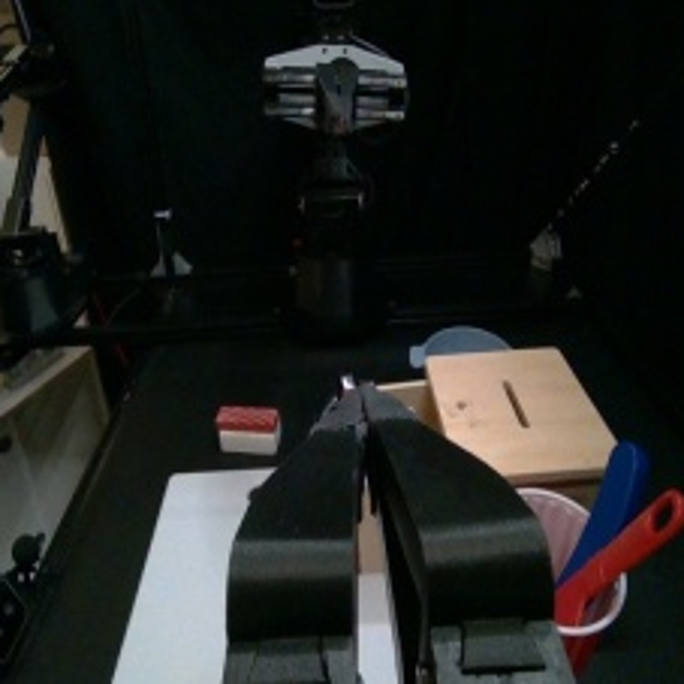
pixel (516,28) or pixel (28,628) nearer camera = pixel (28,628)
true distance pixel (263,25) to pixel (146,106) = 241 mm
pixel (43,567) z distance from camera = 454 mm
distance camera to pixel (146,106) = 857 mm
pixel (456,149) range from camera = 906 mm
